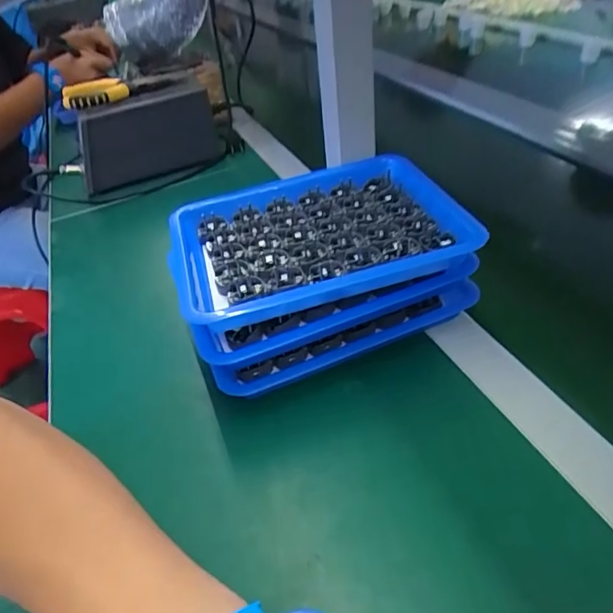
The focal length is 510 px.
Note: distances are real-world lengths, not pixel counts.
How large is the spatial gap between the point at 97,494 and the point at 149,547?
4.2 centimetres

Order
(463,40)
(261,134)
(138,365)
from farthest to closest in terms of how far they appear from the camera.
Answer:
(463,40), (261,134), (138,365)

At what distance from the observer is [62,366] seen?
1.624 feet

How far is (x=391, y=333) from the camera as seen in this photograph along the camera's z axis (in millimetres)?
387

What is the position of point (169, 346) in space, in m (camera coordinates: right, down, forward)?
(-0.127, 0.037, 0.478)

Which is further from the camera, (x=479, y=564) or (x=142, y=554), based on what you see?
(x=479, y=564)

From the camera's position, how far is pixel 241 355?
1.124 feet

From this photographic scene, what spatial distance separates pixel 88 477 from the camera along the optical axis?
0.849 ft

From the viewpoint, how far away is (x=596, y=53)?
39.34 inches

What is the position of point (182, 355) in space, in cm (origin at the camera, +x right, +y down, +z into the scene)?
(-10.9, 4.3, 45.1)

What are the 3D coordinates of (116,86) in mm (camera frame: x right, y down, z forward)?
(-262, -304, 711)

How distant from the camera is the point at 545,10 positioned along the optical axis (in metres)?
1.291

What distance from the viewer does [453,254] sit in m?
0.350

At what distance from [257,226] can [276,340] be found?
0.427 feet

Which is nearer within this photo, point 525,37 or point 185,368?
point 185,368

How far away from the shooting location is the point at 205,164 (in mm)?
764

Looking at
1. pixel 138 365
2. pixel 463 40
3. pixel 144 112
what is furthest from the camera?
pixel 463 40

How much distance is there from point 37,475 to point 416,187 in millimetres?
344

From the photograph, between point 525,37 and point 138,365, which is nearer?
point 138,365

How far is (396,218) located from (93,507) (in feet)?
0.956

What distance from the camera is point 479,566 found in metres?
0.266

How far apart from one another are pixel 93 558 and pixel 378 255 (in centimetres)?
25.7

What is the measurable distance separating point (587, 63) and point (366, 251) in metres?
0.924
